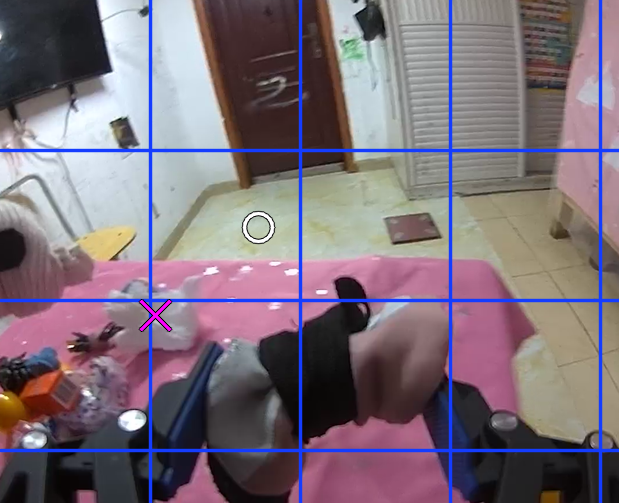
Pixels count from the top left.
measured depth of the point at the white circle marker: 2.16 m
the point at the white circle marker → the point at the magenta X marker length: 1.89 m
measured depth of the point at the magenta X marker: 0.28 m
